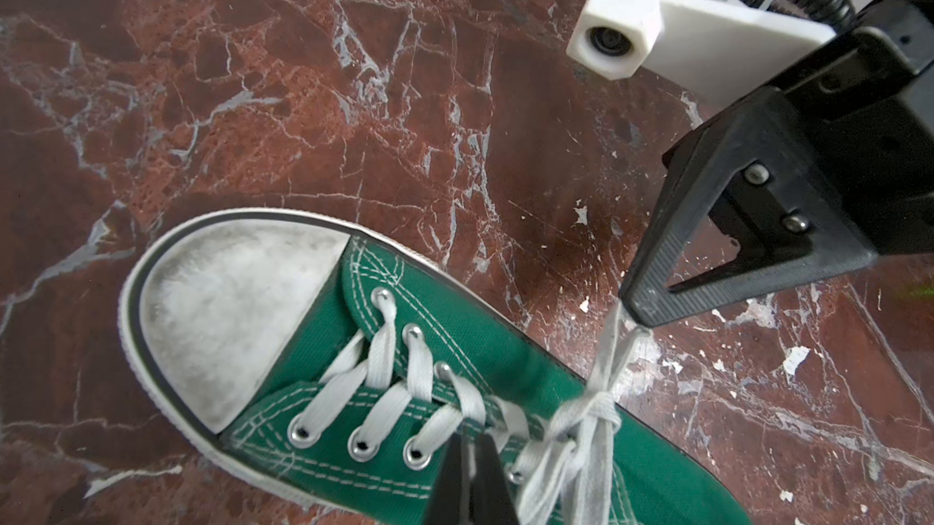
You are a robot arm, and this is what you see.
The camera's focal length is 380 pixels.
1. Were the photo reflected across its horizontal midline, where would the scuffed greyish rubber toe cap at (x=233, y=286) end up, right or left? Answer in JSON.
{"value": "left"}
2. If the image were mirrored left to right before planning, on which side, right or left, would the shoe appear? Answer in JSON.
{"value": "right"}
